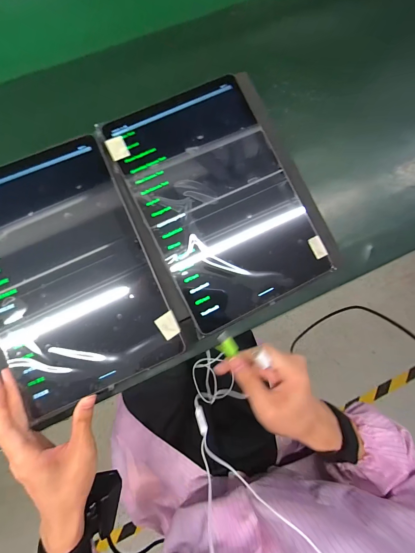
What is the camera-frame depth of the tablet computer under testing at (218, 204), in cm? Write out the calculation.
Edges: (166, 99), (270, 303)
Real span parallel to the image plane ~ 25.2 cm
Span in the image = sqrt((270 - 166)**2 + (303 - 99)**2) = 229 px
Focal length ~ 260 px
Depth = focal length * real span / span in the image = 260 * 25.2 / 229 = 28.6 cm
